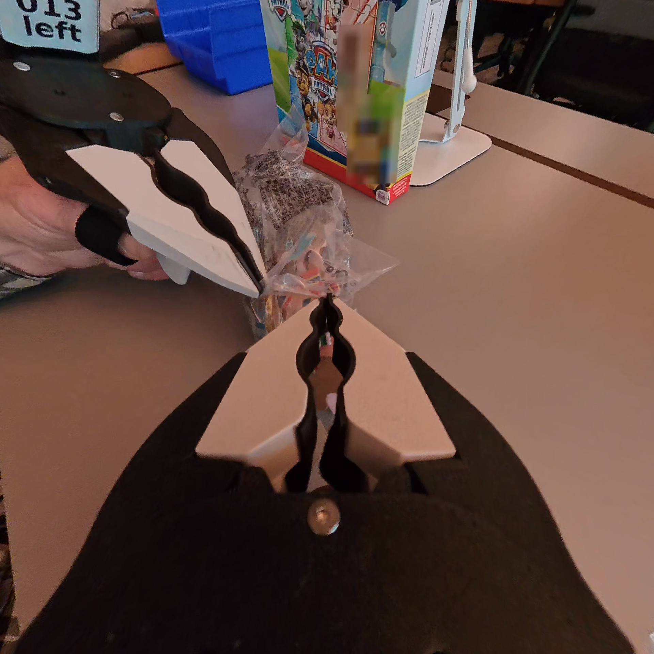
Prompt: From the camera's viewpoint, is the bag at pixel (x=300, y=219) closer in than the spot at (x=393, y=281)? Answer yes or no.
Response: Yes

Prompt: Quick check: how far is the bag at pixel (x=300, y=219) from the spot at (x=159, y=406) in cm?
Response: 15.9

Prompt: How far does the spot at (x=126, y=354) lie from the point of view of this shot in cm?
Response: 21.4

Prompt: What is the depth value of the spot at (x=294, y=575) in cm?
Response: 4.3

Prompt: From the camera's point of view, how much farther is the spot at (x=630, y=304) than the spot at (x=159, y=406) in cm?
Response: 3.4

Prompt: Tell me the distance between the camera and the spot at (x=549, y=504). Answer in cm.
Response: 15.4

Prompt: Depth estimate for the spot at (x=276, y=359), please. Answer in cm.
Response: 9.1

